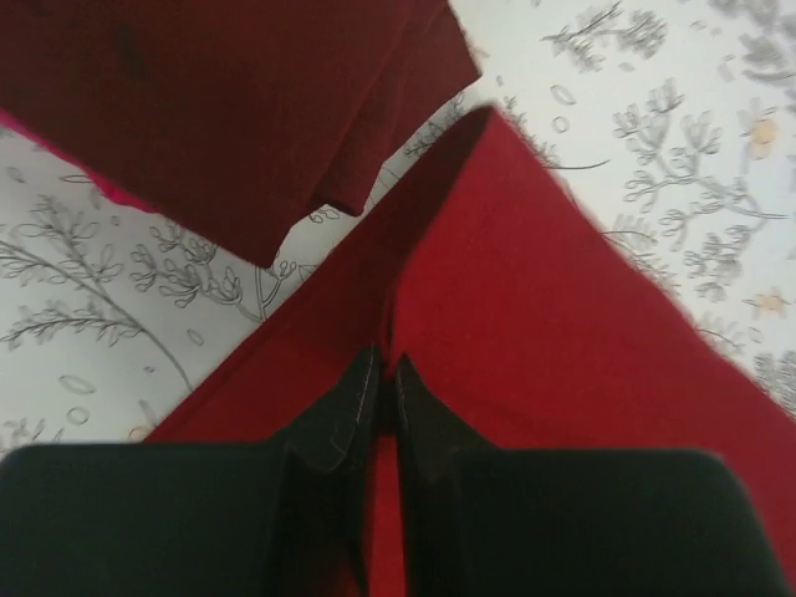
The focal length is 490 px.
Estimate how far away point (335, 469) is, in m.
0.061
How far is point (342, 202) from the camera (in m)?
0.119
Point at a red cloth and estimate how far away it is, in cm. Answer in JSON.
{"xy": [266, 108], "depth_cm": 10.4}
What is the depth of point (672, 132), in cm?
20.7
